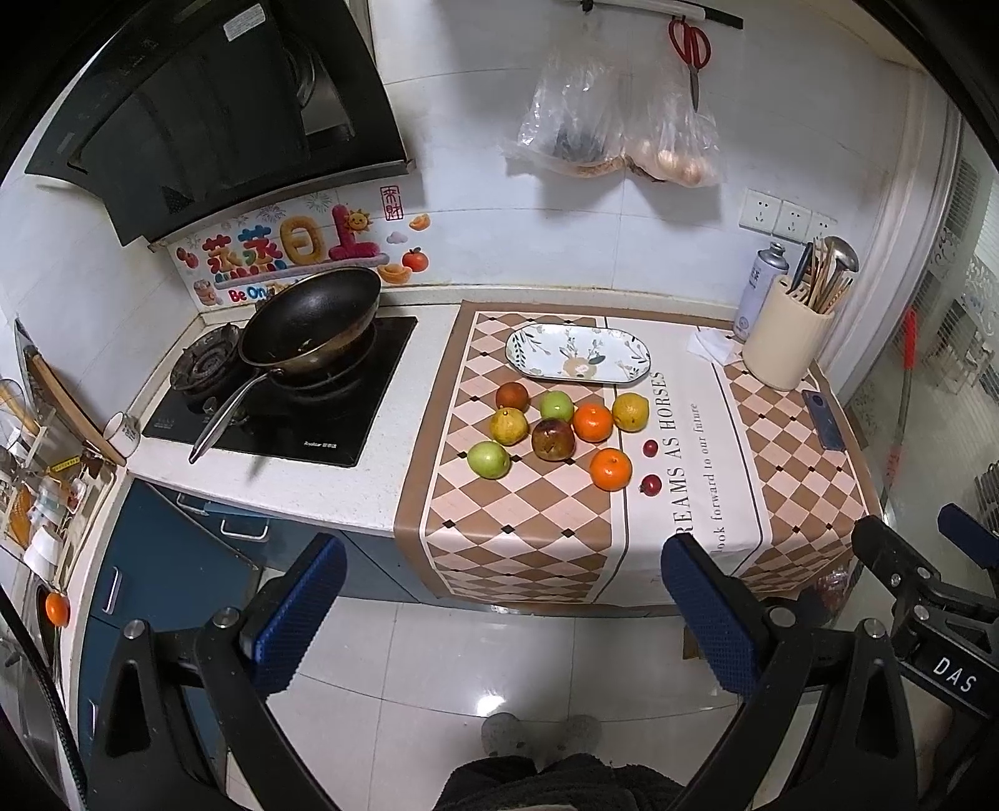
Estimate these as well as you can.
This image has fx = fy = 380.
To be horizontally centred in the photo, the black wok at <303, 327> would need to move right.
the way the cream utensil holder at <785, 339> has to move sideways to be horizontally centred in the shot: left.
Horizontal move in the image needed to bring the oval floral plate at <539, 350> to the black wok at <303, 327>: left.
